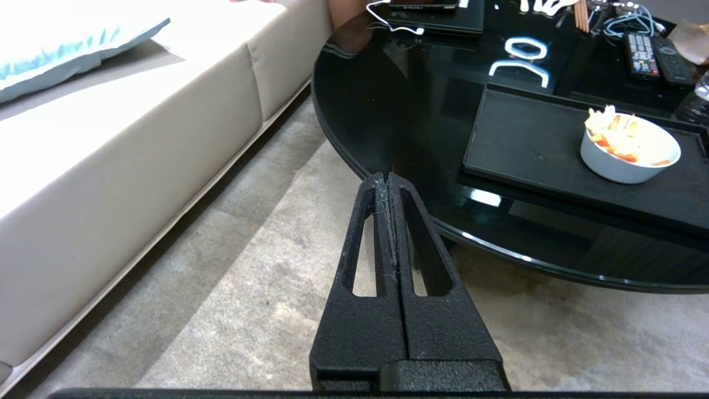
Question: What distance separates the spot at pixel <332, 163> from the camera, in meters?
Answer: 1.189 meters.

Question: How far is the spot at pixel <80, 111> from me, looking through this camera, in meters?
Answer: Looks like 0.647 meters.

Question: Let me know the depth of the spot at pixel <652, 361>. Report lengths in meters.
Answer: The depth is 0.770 meters.

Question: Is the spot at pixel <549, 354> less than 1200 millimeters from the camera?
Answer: Yes

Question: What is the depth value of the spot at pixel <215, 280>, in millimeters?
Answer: It's about 895 millimeters away.

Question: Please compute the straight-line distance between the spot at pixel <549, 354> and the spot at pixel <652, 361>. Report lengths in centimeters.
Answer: Roughly 21.6 centimeters.

